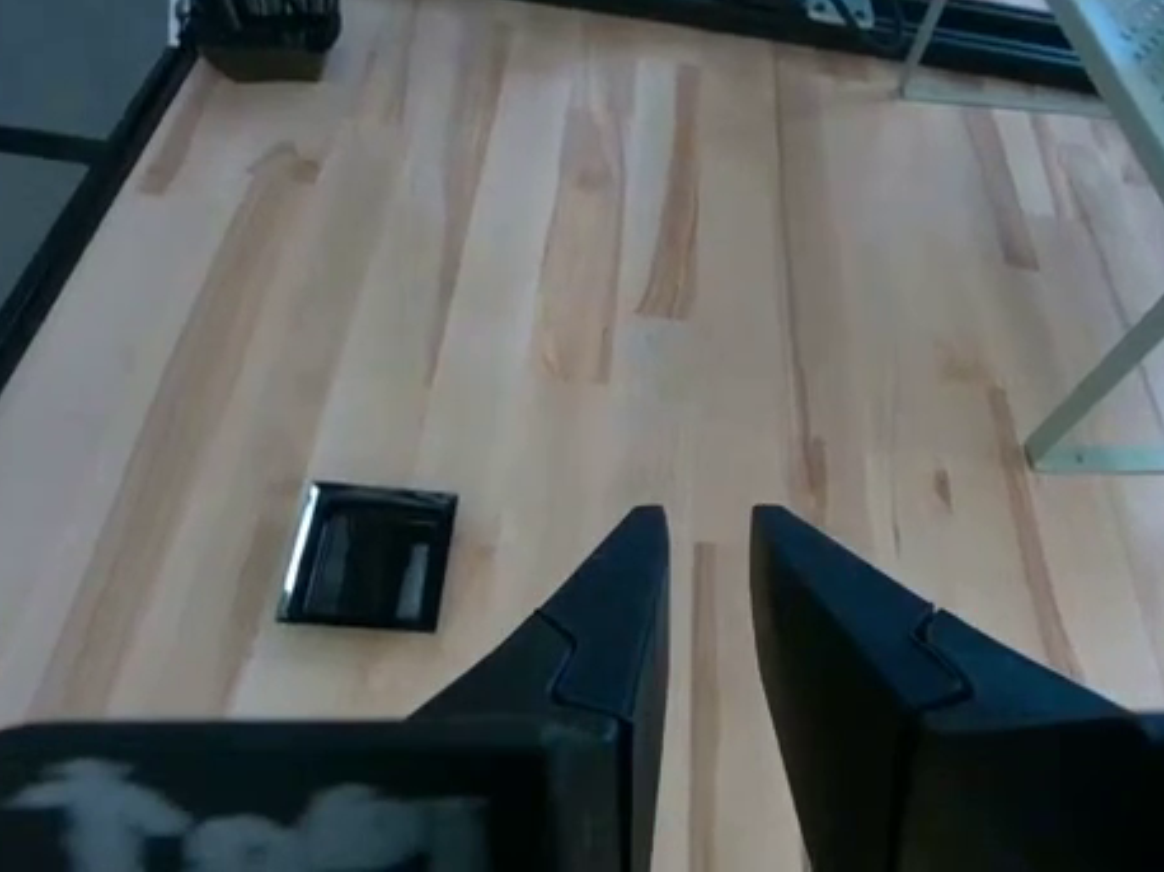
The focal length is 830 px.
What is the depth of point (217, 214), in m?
0.44
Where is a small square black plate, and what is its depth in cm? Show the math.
Location: (367, 565)
Edge pixels: (293, 551), (445, 564)
Apparent size = √((445 - 293)² + (564 - 551)²) = 153 px
Real size ≈ 6.2 cm
Depth = focal length × real size / apparent size = 830 × 6.2 / 153 = 33.6 cm
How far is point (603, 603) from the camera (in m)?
0.08
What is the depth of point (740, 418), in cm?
42.1
